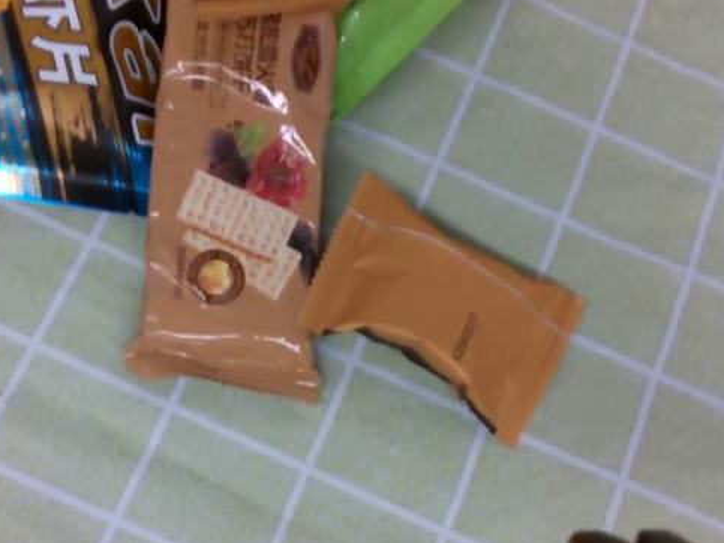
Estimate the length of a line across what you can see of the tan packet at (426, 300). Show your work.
Physical size ≈ 8.2 cm
Opposite edges: (329, 244), (553, 375)
Size in the image = √((553 - 329)² + (375 - 244)²) = 259 px
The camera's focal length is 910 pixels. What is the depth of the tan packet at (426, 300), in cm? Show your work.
Depth = focal length × physical size / size in the image = 910 × 8.2 / 259 = 28.8 cm
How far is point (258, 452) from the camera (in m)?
0.28
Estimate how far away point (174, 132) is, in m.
0.28
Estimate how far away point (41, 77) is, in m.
0.28
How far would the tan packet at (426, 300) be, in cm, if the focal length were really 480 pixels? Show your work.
Depth = focal length × physical size / size in the image = 480 × 8.2 / 259 = 15.2 cm
